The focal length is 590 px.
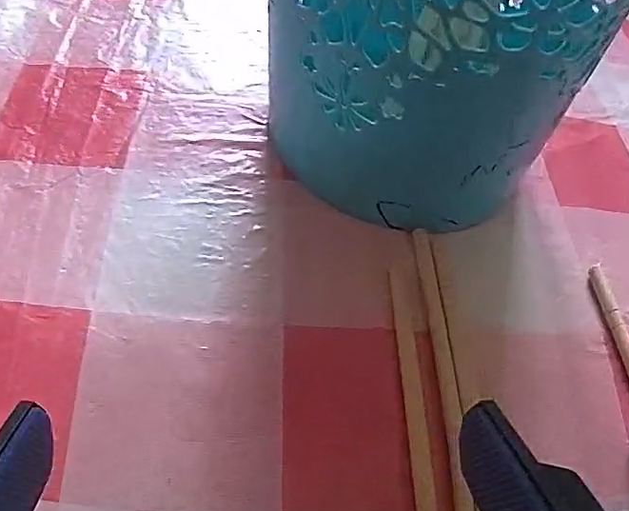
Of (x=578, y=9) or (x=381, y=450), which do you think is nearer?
(x=578, y=9)

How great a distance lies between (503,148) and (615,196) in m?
0.098

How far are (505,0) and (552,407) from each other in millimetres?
118

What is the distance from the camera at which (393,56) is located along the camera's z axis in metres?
0.143

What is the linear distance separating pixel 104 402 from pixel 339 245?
89 mm

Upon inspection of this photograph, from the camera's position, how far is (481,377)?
0.169 m

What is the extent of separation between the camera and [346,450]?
15.0cm

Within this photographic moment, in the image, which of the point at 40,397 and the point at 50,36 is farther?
the point at 50,36

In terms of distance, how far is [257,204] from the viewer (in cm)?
19.5

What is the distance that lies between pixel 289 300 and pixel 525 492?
0.101 meters

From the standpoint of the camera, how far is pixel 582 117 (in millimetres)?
258

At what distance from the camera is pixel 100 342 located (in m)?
0.155

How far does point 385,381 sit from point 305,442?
30mm

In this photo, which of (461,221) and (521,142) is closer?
(521,142)

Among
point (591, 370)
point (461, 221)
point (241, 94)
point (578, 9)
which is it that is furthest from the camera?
point (241, 94)

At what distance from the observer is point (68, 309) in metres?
0.159

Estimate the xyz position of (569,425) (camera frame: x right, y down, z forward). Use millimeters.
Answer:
(79, 52, 163)

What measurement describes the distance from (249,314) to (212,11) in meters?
0.162

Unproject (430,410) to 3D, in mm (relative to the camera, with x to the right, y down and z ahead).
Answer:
(33, 44, 160)

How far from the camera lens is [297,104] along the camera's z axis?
0.590 feet

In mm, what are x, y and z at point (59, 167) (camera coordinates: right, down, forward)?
(-89, -31, 190)

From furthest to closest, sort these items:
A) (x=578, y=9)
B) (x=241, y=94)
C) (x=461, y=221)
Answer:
1. (x=241, y=94)
2. (x=461, y=221)
3. (x=578, y=9)

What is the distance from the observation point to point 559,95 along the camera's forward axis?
0.502 feet
